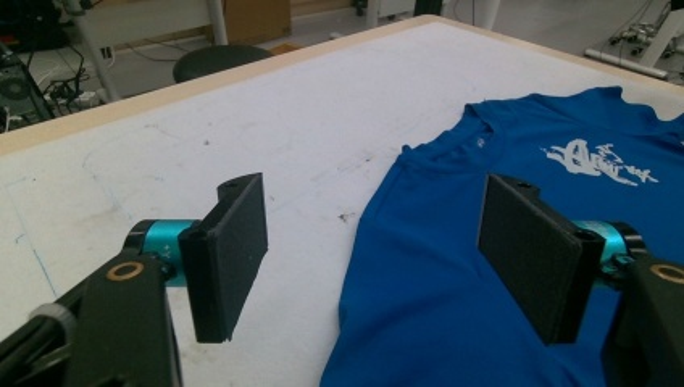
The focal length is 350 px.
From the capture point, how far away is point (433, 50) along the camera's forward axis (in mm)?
536

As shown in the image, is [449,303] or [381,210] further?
[381,210]

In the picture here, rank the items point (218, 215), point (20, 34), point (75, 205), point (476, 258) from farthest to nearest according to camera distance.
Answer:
1. point (20, 34)
2. point (75, 205)
3. point (476, 258)
4. point (218, 215)

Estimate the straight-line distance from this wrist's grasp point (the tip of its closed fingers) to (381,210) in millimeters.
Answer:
158

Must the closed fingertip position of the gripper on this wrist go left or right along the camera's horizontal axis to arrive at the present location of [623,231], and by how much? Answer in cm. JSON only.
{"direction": "right", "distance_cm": 5.4}

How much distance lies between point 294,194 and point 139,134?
0.571 ft

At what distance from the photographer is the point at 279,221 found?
0.848 ft

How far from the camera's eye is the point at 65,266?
220 mm

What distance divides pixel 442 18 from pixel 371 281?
24.52 inches

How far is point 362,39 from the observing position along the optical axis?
1.825 feet

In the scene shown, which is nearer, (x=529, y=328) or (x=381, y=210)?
(x=529, y=328)

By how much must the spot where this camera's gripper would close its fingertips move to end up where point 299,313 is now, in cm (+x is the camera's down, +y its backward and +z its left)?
(6.9, -9.4, 3.5)

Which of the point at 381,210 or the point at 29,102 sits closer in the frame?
the point at 381,210

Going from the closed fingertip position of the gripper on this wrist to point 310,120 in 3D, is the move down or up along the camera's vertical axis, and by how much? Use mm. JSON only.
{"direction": "up", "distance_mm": 79}

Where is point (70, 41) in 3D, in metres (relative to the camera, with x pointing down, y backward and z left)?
(-0.889, -2.023, 1.585)

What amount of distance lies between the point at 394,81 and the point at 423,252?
0.911ft

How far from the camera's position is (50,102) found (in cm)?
154.6

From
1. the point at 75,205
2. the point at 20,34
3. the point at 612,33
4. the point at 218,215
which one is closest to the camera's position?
the point at 218,215

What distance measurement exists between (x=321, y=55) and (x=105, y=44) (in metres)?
1.484

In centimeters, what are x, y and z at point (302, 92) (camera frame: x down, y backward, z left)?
(-11.9, -41.2, 4.7)

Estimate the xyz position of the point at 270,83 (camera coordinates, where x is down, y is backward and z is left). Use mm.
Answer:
(-135, -428, 88)

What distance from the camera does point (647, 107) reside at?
40.4 cm

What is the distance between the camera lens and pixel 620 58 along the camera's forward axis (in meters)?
2.382

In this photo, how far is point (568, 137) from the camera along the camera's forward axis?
360 millimetres

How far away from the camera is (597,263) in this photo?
71 millimetres

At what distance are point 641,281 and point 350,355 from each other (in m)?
0.151
